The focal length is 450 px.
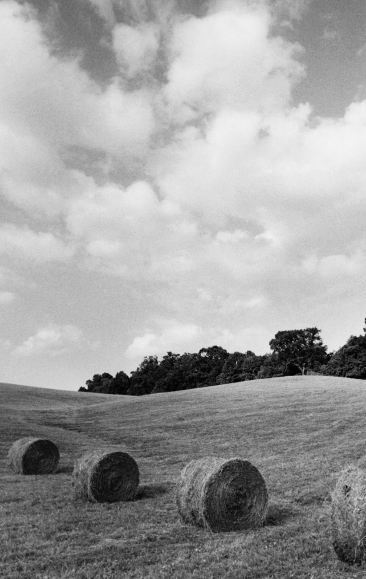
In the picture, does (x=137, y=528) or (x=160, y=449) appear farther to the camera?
(x=160, y=449)

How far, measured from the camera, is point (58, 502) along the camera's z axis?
13.3m

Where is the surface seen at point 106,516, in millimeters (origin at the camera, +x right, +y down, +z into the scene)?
(-1986, 5980, 11501)

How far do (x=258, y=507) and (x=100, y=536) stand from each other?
12.4 ft

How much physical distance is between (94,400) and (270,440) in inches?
1577

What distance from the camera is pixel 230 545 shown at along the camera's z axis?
8.95m

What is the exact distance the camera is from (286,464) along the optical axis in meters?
18.4

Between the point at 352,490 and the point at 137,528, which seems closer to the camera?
the point at 352,490

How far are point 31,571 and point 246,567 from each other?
3.68 meters

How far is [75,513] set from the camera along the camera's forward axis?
11.9 m

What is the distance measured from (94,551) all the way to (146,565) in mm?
1286

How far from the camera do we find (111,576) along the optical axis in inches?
285

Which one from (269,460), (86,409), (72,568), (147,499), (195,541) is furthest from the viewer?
(86,409)

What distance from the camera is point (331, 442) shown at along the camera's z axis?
24021 millimetres

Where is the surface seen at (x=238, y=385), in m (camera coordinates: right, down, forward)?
(8.07, 14.20, 64.16)

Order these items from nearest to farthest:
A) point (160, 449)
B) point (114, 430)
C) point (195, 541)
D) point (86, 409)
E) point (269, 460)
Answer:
point (195, 541)
point (269, 460)
point (160, 449)
point (114, 430)
point (86, 409)

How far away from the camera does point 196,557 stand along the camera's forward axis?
8.19 metres

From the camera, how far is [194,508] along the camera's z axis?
410 inches

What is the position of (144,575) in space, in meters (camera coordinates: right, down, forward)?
(-0.63, 4.81, 7.25)

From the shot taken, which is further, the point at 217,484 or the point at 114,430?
the point at 114,430

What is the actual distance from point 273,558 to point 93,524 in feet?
15.5

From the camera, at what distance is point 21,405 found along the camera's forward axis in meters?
48.1

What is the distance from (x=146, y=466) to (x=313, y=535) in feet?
36.8
